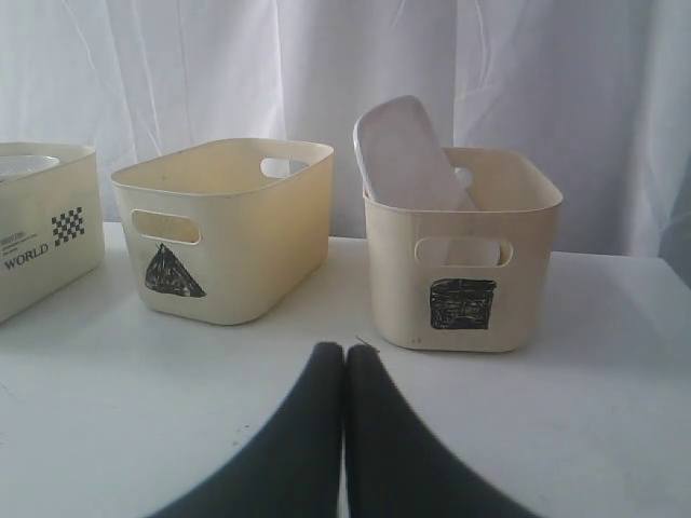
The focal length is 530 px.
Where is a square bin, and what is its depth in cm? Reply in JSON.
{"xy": [393, 290], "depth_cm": 45.9}
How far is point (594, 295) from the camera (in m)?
0.570
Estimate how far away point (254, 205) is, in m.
0.489
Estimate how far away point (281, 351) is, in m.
0.492
